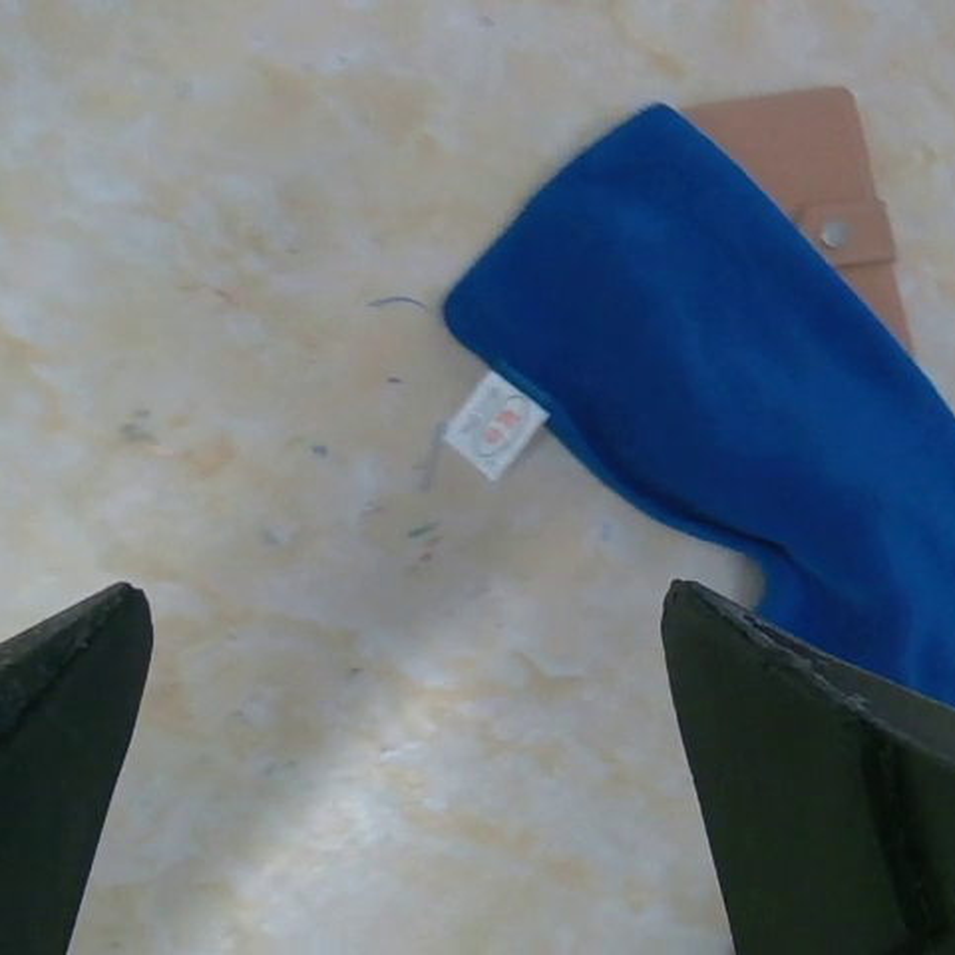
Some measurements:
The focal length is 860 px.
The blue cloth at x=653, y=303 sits 16.8 centimetres from the gripper's fingertips.
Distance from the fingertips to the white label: 15.9 centimetres.
